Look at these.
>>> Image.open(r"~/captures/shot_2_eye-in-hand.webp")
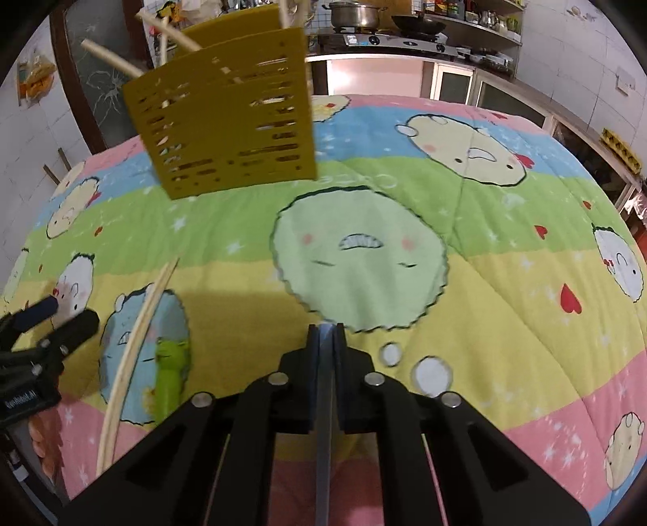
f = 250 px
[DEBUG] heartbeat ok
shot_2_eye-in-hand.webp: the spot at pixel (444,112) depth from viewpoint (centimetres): 27
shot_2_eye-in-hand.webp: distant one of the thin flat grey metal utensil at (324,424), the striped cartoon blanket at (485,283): striped cartoon blanket
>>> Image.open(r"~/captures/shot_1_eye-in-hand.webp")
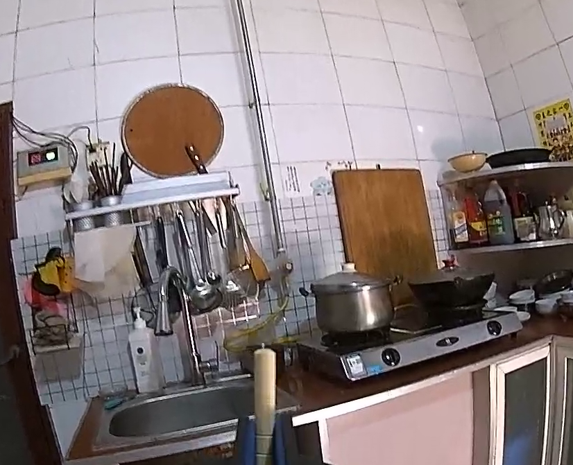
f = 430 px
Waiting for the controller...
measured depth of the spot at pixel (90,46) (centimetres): 145
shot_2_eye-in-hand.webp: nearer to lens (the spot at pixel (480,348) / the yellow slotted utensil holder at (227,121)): spot at pixel (480,348)
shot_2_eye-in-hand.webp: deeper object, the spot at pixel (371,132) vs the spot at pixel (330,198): spot at pixel (371,132)
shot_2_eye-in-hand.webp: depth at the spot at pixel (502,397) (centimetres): 9
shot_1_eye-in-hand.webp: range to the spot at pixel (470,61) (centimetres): 209
